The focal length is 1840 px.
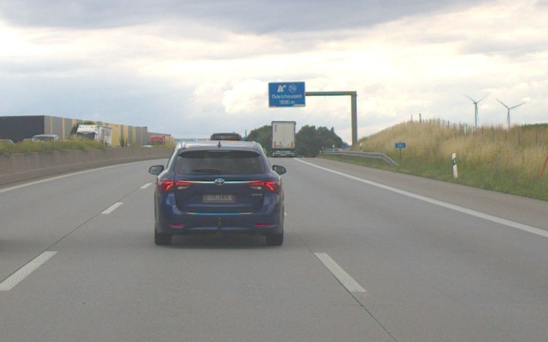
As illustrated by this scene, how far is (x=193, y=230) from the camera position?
2280 cm

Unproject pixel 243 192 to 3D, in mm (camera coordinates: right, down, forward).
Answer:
(-375, 266, 22812)

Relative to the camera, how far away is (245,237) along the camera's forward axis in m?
22.9

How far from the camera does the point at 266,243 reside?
25.4 m

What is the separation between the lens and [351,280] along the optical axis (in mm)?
19268

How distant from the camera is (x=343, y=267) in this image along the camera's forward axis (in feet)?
69.1

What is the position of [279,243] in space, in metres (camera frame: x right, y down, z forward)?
(0.07, 1.00, 25.38)

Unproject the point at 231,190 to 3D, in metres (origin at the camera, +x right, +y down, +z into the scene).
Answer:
(-0.53, 0.24, 22.81)

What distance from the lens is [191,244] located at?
25310 millimetres

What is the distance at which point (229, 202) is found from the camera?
22.9m

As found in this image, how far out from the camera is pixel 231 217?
22.7 meters

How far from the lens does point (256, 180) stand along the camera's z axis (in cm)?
2288
